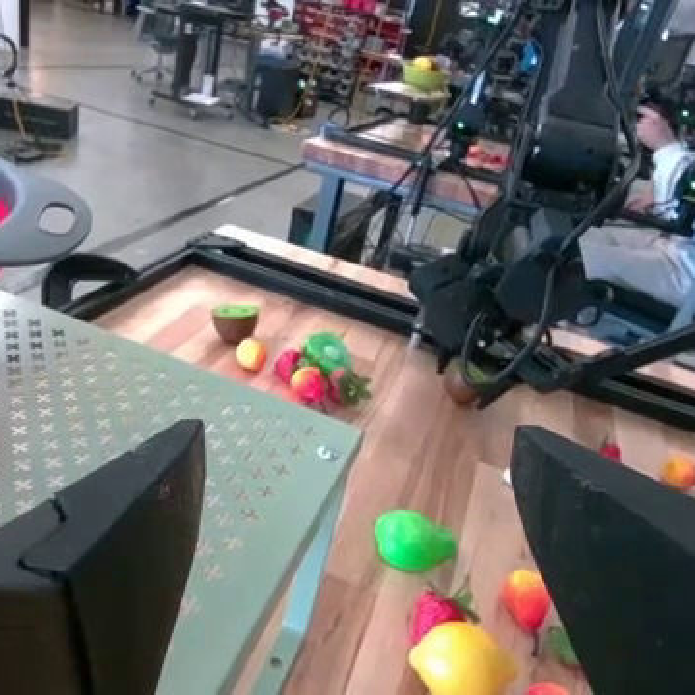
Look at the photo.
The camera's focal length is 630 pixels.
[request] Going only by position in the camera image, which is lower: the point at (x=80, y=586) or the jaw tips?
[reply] The point at (x=80, y=586)
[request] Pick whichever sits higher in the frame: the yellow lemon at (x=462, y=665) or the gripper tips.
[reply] The gripper tips
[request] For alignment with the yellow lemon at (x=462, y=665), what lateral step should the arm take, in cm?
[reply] right by 7.6
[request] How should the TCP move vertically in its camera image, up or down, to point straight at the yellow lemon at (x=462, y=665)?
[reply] down
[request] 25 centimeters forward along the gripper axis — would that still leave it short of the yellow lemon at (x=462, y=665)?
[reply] No
